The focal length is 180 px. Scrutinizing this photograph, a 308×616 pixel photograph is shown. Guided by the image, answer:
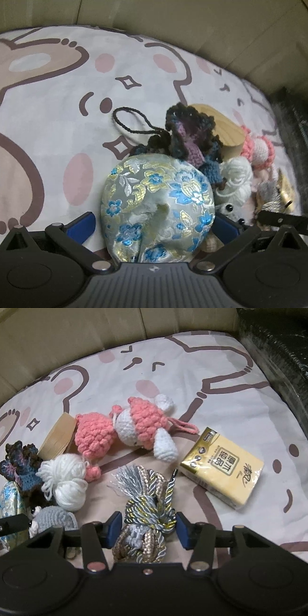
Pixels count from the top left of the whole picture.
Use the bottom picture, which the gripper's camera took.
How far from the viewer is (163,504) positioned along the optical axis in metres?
0.136

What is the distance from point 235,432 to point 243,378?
4.59 inches

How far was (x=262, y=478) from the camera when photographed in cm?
17.5

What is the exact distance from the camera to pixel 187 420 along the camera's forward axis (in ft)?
0.705

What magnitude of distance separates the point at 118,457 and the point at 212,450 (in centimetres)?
10.9

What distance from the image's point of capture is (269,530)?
15.0cm

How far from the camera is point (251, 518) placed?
15.9cm

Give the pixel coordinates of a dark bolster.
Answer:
(292,363)

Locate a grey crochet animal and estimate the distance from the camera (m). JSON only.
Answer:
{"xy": [56, 517], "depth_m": 0.150}

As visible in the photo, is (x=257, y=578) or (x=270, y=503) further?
(x=270, y=503)

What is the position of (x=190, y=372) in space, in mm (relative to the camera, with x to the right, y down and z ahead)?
(58, -143, 252)

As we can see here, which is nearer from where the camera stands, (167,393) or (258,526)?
(258,526)

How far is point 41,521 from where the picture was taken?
141 mm

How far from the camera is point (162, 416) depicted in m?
0.181

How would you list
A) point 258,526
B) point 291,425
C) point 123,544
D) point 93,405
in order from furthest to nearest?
point 93,405 → point 291,425 → point 258,526 → point 123,544

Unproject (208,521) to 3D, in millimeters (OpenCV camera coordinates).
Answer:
(55, 60, 166)

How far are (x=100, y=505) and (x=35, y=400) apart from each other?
0.283 meters

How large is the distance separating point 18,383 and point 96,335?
0.231 meters

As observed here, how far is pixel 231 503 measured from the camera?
15.9 centimetres
